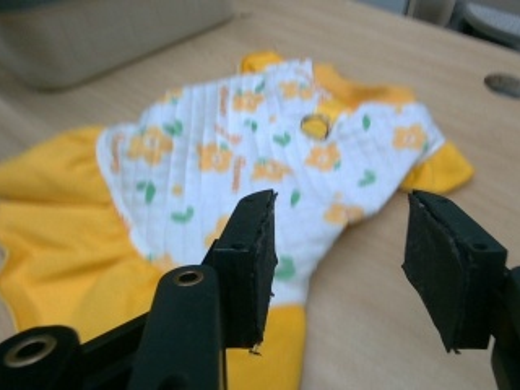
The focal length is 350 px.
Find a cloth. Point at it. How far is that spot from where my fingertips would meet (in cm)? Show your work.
Where the fingertips would meet: pixel (339, 215), depth ≈ 11.2 cm
Cloth: pixel (125, 189), depth ≈ 23.4 cm
Forward = object depth - fingertip depth = 23.4 - 11.2 = 12.2 cm
Right of the fingertips ≈ -13.2 cm
Down from the fingertips ≈ -1.0 cm
Distance = sqrt(forward^2 + right^2 + down^2) = sqrt(12.2^2 + (-13.2)^2 + (-1.0)^2) = 18.0 cm
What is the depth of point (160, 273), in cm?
20.0
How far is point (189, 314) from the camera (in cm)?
5.8
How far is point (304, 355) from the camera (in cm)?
18.6
